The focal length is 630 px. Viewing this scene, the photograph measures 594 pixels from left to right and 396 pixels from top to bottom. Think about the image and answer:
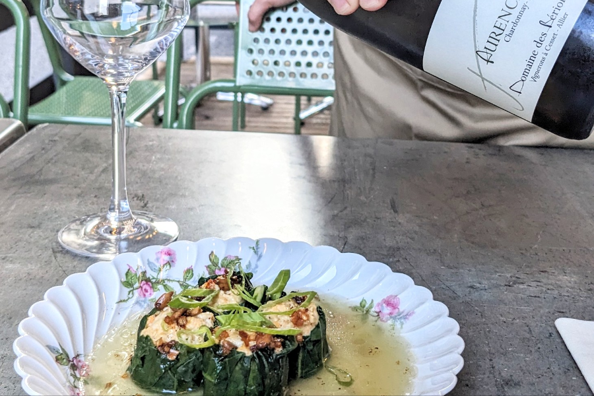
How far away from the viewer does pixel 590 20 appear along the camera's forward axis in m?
0.61

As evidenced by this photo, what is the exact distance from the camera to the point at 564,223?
712mm

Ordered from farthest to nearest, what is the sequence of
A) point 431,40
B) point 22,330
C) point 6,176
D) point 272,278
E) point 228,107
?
point 228,107 > point 6,176 > point 431,40 > point 272,278 > point 22,330

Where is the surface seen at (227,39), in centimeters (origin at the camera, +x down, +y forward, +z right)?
(-120, 477, -53)

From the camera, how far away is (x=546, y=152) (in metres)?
0.92

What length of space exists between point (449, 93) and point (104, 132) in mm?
540

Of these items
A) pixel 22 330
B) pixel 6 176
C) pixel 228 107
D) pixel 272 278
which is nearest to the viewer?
pixel 22 330

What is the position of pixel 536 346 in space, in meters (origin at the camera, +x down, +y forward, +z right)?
(0.11, 0.49, 0.19)

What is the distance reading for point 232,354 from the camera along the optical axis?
0.38m

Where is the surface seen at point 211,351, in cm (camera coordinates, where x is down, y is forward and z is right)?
(9, 39, -5)

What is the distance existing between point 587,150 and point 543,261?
0.38 meters

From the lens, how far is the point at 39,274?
22.4 inches

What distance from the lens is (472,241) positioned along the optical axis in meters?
0.67

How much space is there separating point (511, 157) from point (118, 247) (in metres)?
0.57

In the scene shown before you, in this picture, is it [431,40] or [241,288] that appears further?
[431,40]

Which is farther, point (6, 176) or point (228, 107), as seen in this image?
point (228, 107)

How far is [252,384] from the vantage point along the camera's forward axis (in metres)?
0.38

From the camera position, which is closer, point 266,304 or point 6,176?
point 266,304

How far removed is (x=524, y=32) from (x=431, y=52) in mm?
97

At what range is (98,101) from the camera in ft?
5.55

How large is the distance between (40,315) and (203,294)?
0.12m

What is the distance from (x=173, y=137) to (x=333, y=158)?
24cm

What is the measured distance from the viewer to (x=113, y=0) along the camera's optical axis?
1.95ft
